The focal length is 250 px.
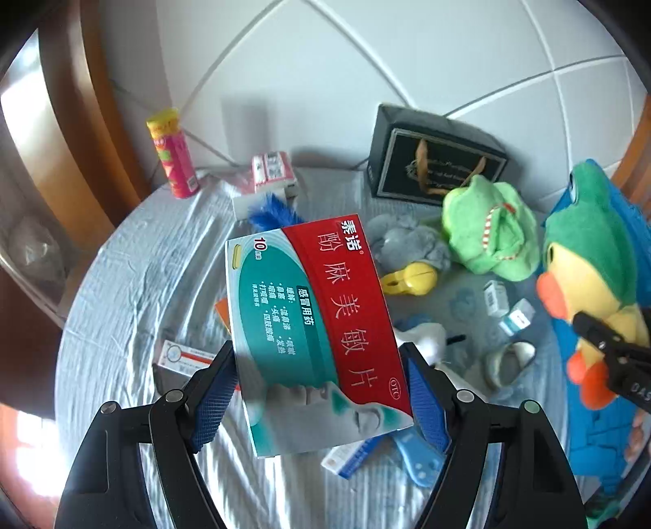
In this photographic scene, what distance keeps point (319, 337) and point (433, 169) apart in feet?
1.486

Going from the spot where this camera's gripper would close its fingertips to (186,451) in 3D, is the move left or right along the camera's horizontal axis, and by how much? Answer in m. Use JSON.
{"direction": "left", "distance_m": 0.036}

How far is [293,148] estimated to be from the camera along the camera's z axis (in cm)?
53.1

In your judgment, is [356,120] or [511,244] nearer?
[511,244]

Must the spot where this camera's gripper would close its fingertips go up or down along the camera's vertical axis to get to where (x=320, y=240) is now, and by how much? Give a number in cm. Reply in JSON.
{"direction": "up", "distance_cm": 5.2}

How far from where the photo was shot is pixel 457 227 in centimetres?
34.9

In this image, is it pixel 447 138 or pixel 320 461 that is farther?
pixel 447 138

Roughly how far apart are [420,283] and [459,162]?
26.5 cm

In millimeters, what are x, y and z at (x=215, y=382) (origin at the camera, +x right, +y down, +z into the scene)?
(-38, 38, 79)

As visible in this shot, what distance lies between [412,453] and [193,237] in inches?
19.69

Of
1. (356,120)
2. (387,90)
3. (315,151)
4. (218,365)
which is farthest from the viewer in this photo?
(315,151)

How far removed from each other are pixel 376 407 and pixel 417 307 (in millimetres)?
309

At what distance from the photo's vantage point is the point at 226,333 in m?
0.335

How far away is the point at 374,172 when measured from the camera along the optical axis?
1.547 ft

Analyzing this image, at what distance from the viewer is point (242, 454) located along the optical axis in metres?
0.249

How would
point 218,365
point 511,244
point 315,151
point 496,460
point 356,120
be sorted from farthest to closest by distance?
point 315,151, point 356,120, point 511,244, point 496,460, point 218,365

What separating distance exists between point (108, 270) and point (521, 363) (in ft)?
2.586

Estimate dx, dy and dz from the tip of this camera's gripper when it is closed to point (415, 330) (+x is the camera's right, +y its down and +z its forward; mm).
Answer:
(112, 27, 148)

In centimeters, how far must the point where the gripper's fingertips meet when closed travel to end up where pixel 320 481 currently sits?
24.3

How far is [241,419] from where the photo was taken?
0.904 ft

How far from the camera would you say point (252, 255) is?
11.2cm

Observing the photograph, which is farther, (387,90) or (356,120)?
(356,120)

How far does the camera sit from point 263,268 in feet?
0.358

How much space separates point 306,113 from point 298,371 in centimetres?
53.2

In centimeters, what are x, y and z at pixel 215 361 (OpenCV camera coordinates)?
(-4.2, 3.3, 8.9)

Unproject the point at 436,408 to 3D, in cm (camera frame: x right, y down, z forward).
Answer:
(3.7, 4.2, 6.7)

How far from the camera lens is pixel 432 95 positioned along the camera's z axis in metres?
0.386
